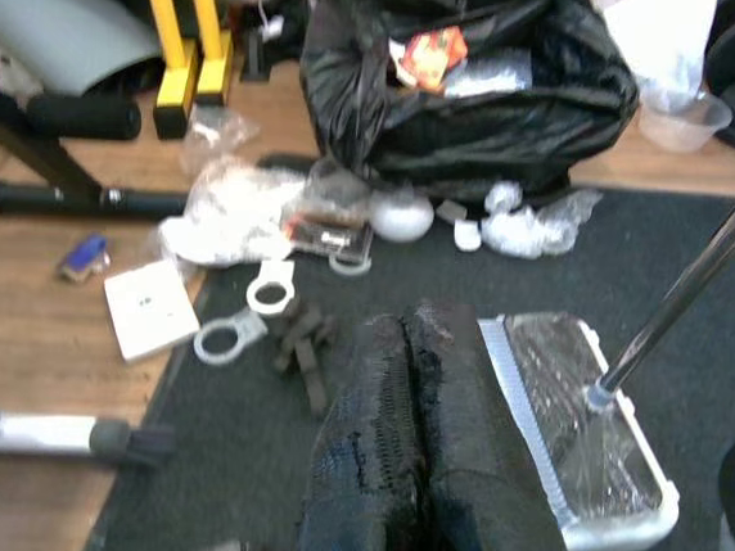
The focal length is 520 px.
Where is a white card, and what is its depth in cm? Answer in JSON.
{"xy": [149, 307], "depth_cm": 67.4}
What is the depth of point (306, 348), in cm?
58.3
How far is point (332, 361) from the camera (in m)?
0.639
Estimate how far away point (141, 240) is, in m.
0.779
